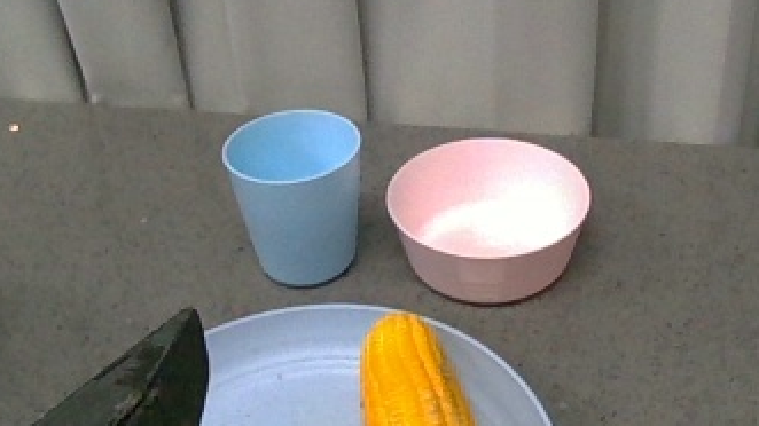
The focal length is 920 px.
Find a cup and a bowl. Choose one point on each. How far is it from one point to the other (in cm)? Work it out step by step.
Cup: pixel (294, 195), depth: about 49.0 cm
Bowl: pixel (484, 218), depth: about 58.6 cm
Difference across the image: about 10.4 cm
Depth difference = 58.6 - 49.0 = 9.6 cm
Distance = sqrt(difference across the image^2 + depth difference^2) = sqrt(10.4^2 + 9.6^2) = 14.2 cm
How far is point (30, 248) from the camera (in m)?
0.573
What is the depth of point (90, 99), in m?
0.738
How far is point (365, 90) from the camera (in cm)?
70.7
